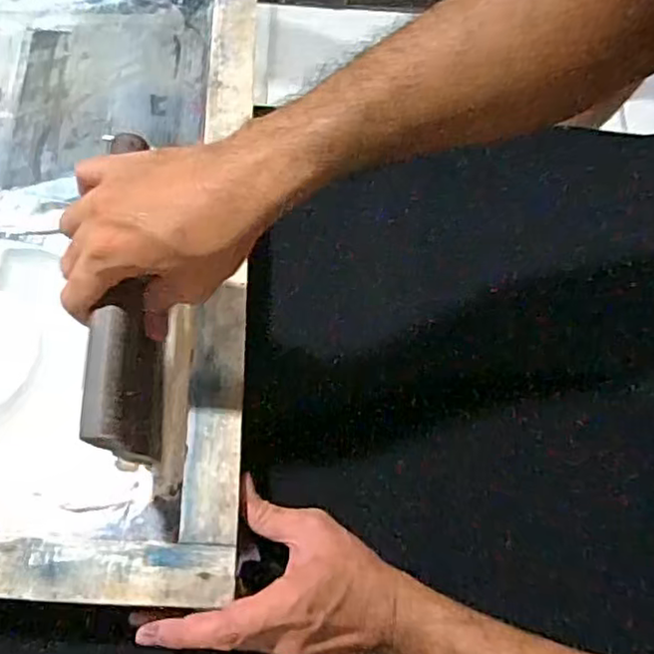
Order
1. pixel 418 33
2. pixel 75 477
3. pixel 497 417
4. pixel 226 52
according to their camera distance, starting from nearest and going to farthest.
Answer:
pixel 418 33 → pixel 75 477 → pixel 226 52 → pixel 497 417

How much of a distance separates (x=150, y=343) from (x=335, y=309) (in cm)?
26.1

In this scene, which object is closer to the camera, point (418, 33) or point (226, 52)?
point (418, 33)

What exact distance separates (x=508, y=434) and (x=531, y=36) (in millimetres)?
368

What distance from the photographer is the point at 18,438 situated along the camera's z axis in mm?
437

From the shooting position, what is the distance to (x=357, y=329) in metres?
0.624

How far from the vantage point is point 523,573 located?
1.857 feet

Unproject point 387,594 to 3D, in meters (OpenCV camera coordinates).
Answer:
(0.031, 0.160, 0.410)

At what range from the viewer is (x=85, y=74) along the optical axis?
21.71 inches

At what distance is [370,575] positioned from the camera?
0.413 m

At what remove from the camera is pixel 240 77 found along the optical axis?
534 millimetres

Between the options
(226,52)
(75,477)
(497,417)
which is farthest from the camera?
(497,417)

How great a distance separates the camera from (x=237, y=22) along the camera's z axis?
0.556 m

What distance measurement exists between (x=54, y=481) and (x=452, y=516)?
0.336m

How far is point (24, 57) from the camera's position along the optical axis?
1.815 ft

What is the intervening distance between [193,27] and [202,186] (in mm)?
349

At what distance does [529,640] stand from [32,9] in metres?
0.636

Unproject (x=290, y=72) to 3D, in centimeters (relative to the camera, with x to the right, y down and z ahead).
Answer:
(-10.1, -59.8, 153.1)

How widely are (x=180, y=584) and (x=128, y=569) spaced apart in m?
0.033

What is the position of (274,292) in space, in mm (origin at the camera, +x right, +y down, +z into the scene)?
(-55, -33, 611)

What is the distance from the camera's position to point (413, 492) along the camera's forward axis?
1.965ft

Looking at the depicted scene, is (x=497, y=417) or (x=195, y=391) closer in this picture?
(x=195, y=391)
